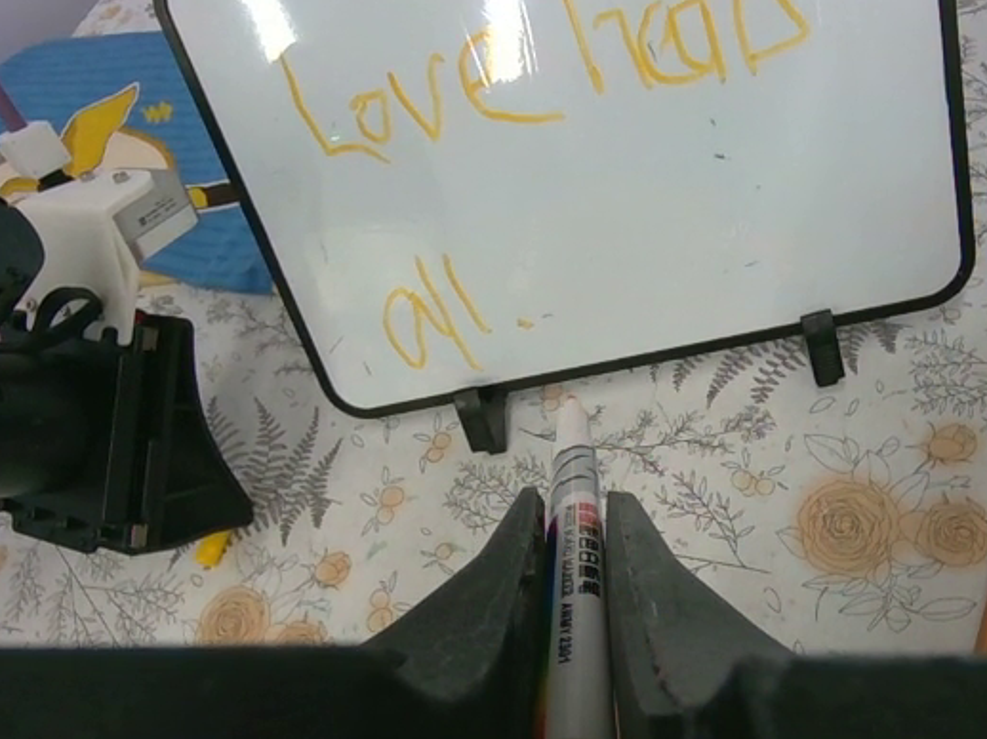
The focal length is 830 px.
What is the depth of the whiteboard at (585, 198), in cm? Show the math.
True span: about 30.8 cm
Edges: (239, 198), (970, 198)
Span in pixels = 970 - 239 = 731 px
Depth = focal length * true span / span in pixels = 830 * 30.8 / 731 = 35.0 cm
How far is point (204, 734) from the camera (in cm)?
3.2
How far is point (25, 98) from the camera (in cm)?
67.5
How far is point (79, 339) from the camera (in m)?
0.323
